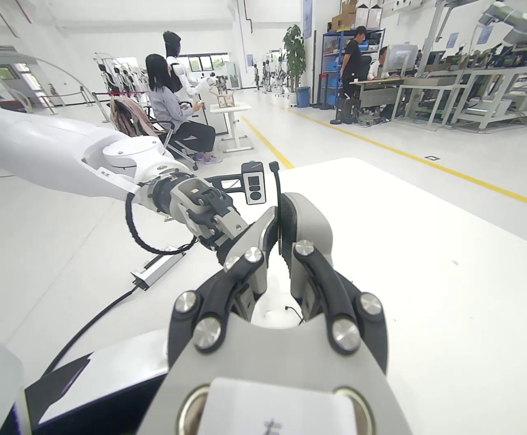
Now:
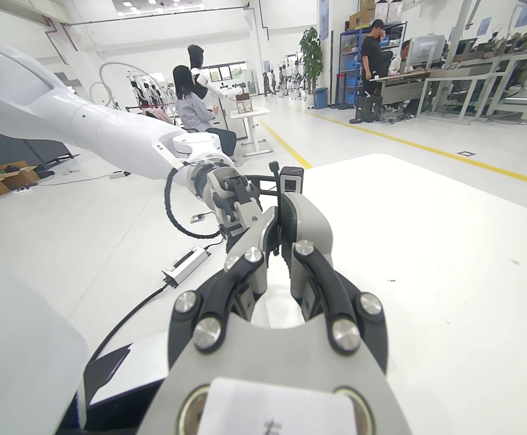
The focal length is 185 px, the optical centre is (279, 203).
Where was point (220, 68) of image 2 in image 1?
[200, 58]
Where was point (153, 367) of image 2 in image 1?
[117, 376]
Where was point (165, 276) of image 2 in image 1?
[135, 278]
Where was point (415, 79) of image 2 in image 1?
[391, 85]
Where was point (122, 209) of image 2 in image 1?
[85, 205]
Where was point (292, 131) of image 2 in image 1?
[274, 129]
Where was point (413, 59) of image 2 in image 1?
[389, 66]
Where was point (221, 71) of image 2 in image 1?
[201, 60]
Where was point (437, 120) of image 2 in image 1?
[409, 125]
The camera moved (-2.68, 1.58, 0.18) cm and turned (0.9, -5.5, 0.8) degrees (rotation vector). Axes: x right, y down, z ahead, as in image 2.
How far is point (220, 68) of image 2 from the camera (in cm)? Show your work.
In image 1: (200, 58)
Lens distortion: small
With the camera's turn undone = (200, 58) rotated by (-0.9, 5.5, -0.8) degrees = (219, 69)
Disparity in x = 219 - 220 = -1 px, too small to triangulate
Depth ≈ 539.3 cm
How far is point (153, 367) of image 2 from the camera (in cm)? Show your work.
In image 1: (117, 376)
Lens distortion: small
With the camera's turn undone = (117, 376) rotated by (-0.9, 5.5, -0.8) degrees = (146, 370)
Disparity in x = 146 - 153 = -7 px, too small to triangulate
Depth ≈ 50.0 cm
